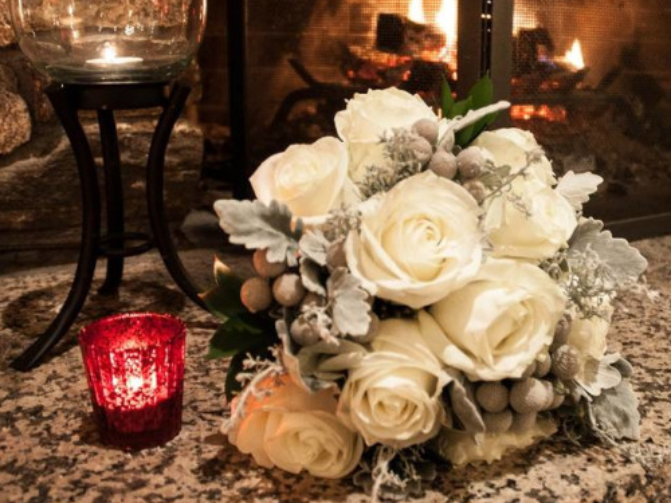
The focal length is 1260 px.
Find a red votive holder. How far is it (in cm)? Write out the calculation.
Position in the image: (136, 377)
Endpoints: (130, 314), (140, 448)
Size in the image = √((140 − 130)² + (448 − 314)²) = 134 px
Physical size ≈ 7.6 cm
Depth = focal length × physical size / size in the image = 1260 × 7.6 / 134 = 71.5 cm
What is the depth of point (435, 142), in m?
0.72
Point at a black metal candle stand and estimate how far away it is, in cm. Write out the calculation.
Position in the image: (113, 195)
Endpoints: (35, 366), (132, 85)
Size in the image = √((132 − 35)² + (366 − 85)²) = 297 px
Physical size ≈ 19.4 cm
Depth = focal length × physical size / size in the image = 1260 × 19.4 / 297 = 82.3 cm
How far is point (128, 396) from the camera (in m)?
0.71
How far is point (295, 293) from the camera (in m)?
0.67
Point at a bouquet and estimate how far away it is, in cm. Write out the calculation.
Position in the image: (418, 297)
Endpoints: (212, 337), (643, 268)
Size in the image = √((643 − 212)² + (337 − 268)²) = 436 px
Physical size ≈ 23.8 cm
Depth = focal length × physical size / size in the image = 1260 × 23.8 / 436 = 68.8 cm
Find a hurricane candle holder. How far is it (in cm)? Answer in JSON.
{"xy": [109, 31], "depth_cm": 85.4}
